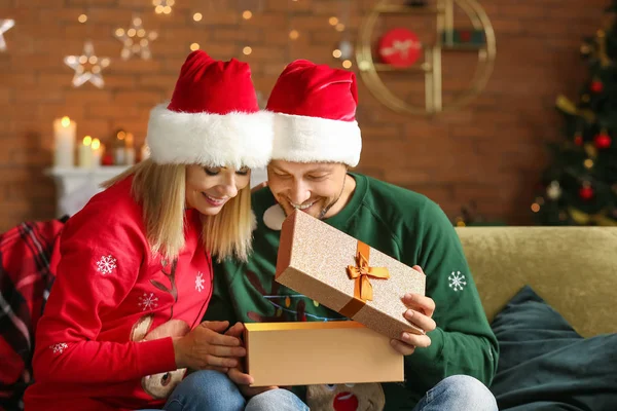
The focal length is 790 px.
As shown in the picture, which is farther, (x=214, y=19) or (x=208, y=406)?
(x=214, y=19)

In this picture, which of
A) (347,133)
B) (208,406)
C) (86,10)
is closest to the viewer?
(208,406)

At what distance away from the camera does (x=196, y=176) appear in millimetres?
1812

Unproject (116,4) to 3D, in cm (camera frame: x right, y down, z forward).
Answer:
(-121, -127, 496)

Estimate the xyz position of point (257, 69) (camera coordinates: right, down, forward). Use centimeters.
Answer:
(-33, -88, 507)

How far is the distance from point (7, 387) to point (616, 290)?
1684 millimetres

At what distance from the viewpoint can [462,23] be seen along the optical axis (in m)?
5.25

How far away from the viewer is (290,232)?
158 centimetres

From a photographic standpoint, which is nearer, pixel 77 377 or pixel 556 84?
pixel 77 377

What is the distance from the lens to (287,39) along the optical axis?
5.12 meters

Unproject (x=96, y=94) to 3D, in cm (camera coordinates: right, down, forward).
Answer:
(-134, -70, 497)

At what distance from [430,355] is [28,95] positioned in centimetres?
389

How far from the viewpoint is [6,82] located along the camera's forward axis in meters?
4.90

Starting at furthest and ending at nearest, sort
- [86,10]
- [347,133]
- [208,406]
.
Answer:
[86,10]
[347,133]
[208,406]

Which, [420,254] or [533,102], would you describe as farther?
[533,102]

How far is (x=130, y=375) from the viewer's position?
1667mm

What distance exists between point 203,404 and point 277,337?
21cm

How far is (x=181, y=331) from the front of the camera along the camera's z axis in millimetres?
1853

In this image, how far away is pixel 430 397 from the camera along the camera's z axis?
166 centimetres

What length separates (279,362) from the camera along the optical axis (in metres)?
1.61

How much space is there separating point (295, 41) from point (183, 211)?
11.5 ft

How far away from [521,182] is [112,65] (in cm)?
282

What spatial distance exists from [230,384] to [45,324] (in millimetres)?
407
